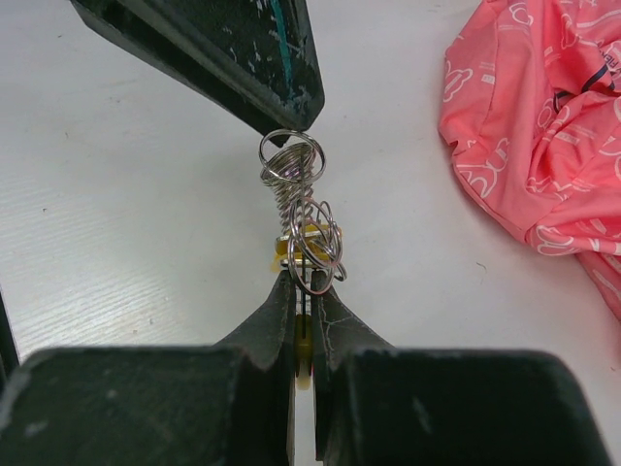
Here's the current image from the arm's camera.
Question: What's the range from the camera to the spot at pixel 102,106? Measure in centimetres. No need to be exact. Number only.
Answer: 28

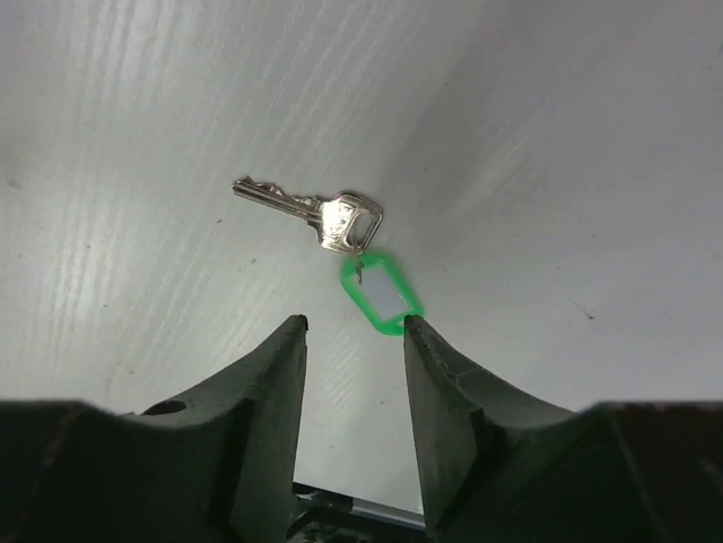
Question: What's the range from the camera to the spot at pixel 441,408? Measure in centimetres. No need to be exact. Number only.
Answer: 8

